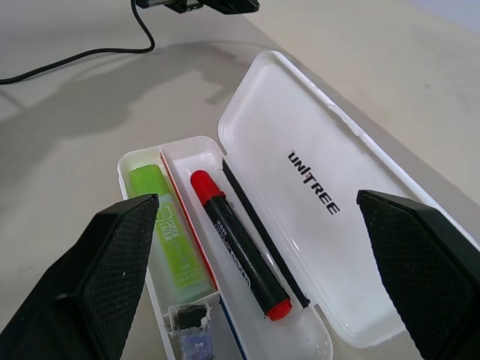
Prompt: How much distance separates the camera from the red marker?
Response: About 20.2 centimeters.

Prompt: The lime-green highlighter from the red marker, distance?
Response: They're about 4.9 centimeters apart.

Prompt: Hey, how wide's the red marker?
Response: About 1.7 centimeters across.

Prompt: Tell me how long the red marker is, end to end.
Response: Estimated 12.5 centimeters.

